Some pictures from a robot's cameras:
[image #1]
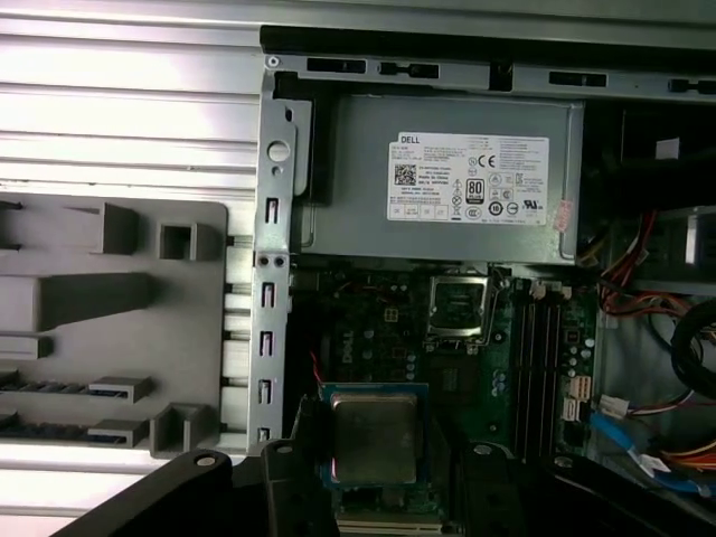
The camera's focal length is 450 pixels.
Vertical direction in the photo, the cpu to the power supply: up.
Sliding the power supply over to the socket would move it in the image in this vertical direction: down.
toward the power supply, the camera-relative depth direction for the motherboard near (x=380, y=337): closer
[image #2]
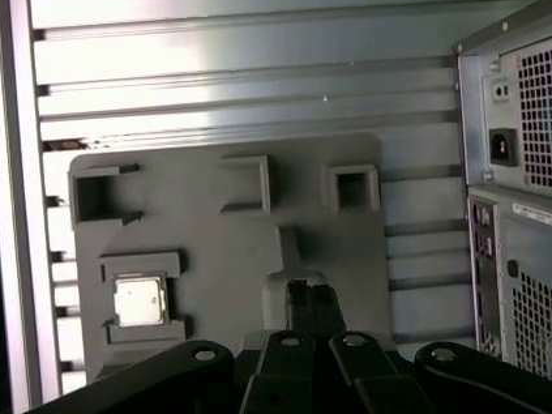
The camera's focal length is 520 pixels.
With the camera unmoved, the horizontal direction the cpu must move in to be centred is right.
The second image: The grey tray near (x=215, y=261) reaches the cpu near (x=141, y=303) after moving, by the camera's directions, 4.9 centimetres left, 2.6 centimetres down and 1.4 centimetres back.
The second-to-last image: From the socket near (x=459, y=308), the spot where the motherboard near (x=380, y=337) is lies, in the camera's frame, 6.4 centimetres left, 2.4 centimetres down and 0.0 centimetres back.
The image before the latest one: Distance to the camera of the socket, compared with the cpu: farther.
